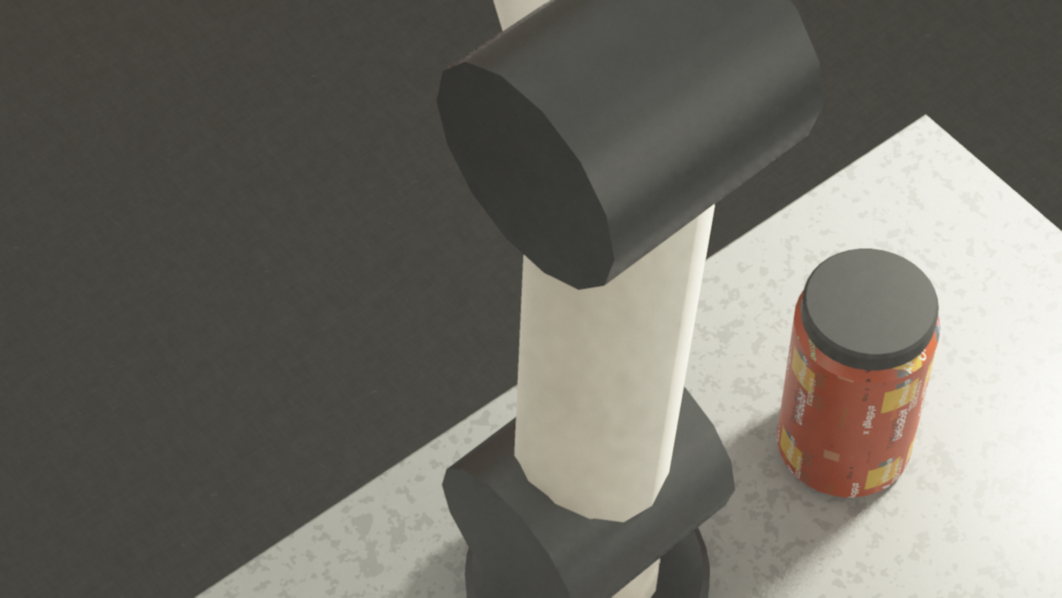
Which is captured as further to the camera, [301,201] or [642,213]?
[301,201]

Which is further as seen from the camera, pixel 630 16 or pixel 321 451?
pixel 321 451

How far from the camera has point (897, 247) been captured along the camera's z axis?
1.401m

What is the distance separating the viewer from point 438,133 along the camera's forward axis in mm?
2551

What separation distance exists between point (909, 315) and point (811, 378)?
0.213ft

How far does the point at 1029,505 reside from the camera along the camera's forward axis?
1.291 metres

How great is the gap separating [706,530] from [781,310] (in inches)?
6.48

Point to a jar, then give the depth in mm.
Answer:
[857, 372], 1189 mm

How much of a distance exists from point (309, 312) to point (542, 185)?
62.08 inches

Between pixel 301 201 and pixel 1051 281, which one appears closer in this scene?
pixel 1051 281

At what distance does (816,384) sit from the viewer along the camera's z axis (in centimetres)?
121.2

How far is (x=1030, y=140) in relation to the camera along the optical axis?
2532mm

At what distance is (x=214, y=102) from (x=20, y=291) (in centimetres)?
33.1

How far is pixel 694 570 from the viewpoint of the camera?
123.1cm

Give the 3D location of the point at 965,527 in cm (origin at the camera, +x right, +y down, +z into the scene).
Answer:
(25.2, 13.3, 128.4)

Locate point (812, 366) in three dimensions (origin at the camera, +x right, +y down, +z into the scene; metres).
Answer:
(0.153, 0.037, 1.204)

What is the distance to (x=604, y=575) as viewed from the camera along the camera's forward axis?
111.6 centimetres

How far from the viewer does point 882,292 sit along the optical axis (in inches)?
47.22
